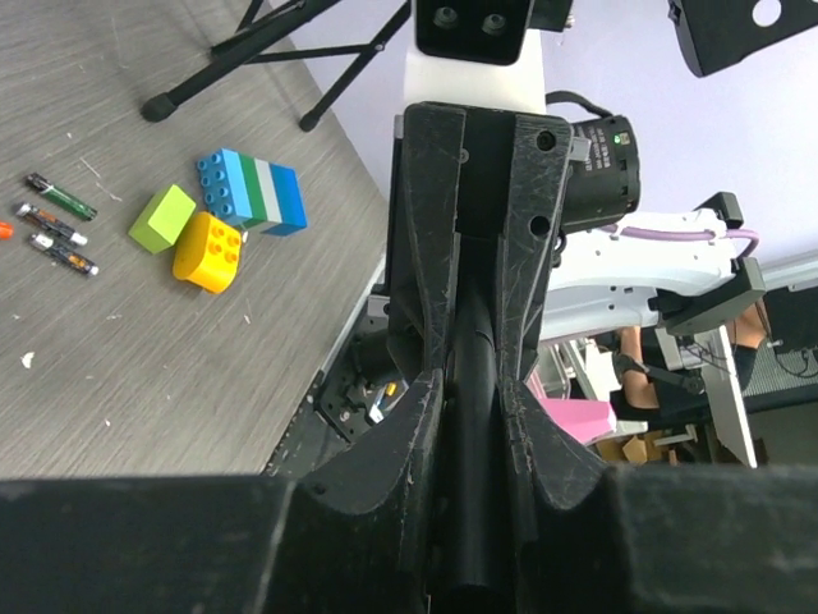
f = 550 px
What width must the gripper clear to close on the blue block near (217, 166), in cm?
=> Close to 3.8 cm.
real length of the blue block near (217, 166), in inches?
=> It's about 2.7 in long.
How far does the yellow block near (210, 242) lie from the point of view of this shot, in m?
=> The depth is 0.445 m.
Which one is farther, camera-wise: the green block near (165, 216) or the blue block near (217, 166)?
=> The blue block sits farther back.
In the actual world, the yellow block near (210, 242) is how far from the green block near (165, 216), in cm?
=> I'd say 3.7 cm.
